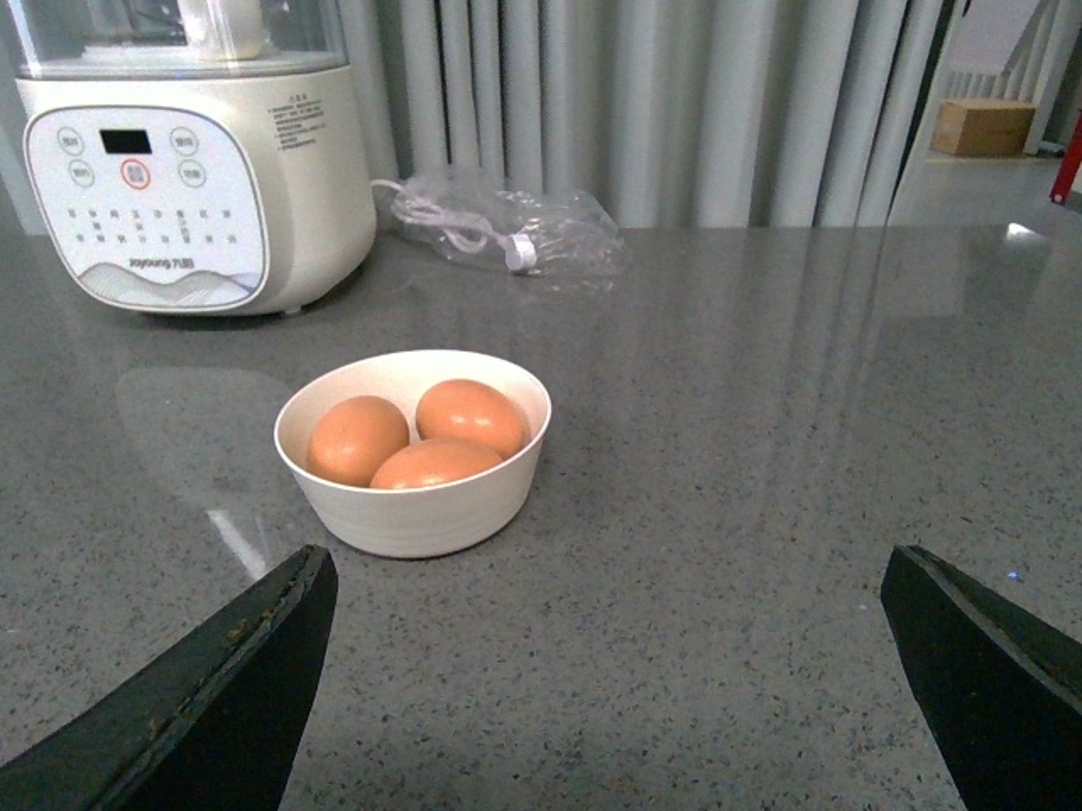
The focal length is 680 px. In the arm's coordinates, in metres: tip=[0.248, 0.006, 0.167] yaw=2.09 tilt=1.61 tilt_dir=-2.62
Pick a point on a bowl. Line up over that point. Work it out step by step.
Bowl: at (415, 516)
Spot straight below the gripper: below the picture
Offset right in the picture ≈ -0.058 m
Offset up in the picture ≈ 0.125 m
Picture right, in the arm's axes = (cos(yaw), sin(yaw)) = (cos(2.09), sin(2.09)) = (-0.496, 0.868)
Picture up, in the arm's axes = (-sin(yaw), cos(yaw)) = (-0.868, -0.496)
Move = offset right × picture right + offset up × picture up = -0.058 × (-0.496, 0.868) + 0.125 × (-0.868, -0.496) = (-0.080, -0.112) m
Goal = tip + move = (0.248, 0.006) + (-0.080, -0.112) = (0.168, -0.106) m
Length of the move = √((-0.080)² + (-0.112)²) = 0.138 m
Already lined up (within 0.02 m)? 0.138 ≥ 0.02, so no
